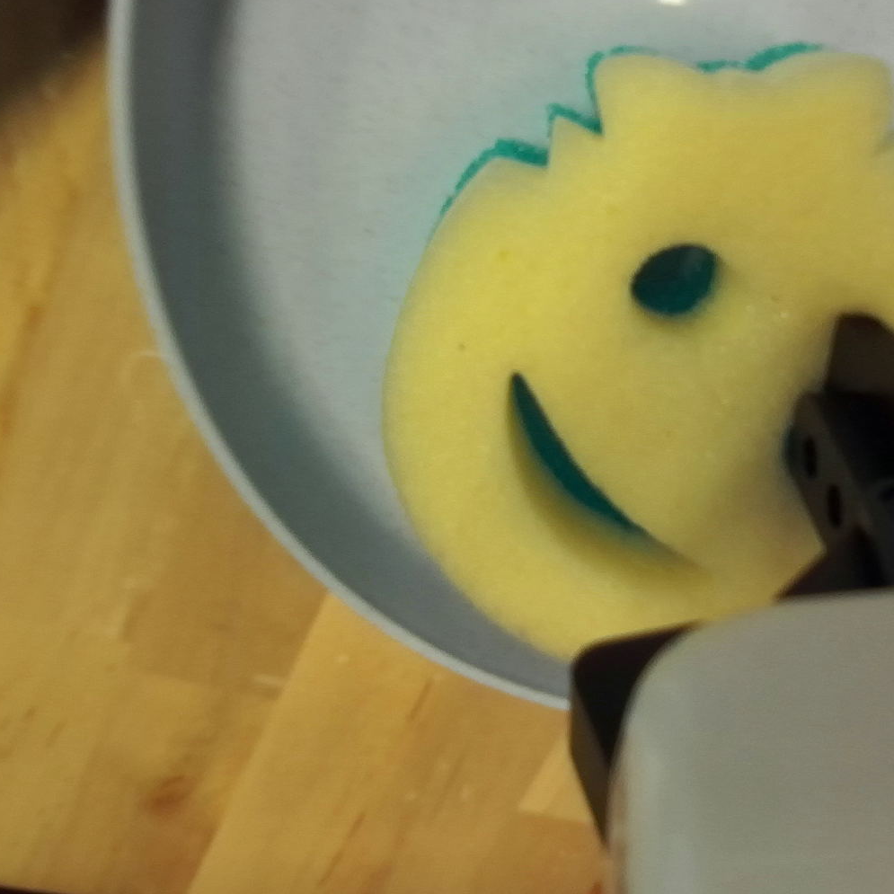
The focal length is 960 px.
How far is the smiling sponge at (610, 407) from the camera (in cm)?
14.6
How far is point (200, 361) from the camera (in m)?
0.160
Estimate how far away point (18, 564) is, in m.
0.196
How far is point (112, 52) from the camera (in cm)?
13.3
